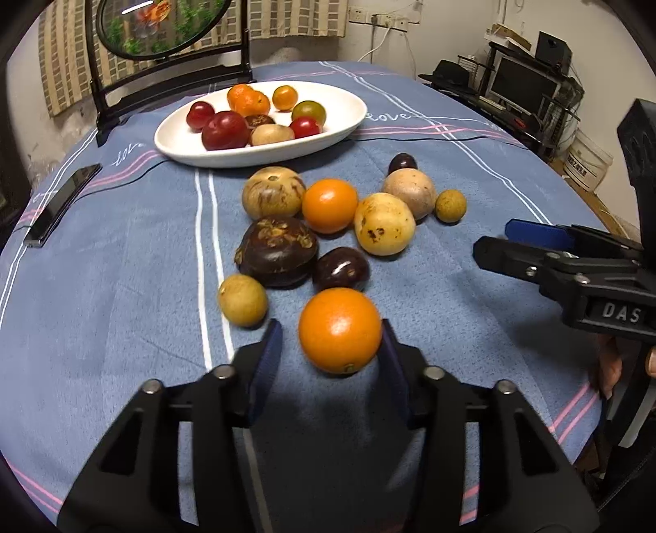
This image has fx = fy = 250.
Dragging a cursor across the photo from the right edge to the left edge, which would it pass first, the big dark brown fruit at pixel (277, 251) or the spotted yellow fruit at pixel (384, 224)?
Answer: the spotted yellow fruit
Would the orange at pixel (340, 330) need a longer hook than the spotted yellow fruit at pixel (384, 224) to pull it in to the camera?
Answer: no
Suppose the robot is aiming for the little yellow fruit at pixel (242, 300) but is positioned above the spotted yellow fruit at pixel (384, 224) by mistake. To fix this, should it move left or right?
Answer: left
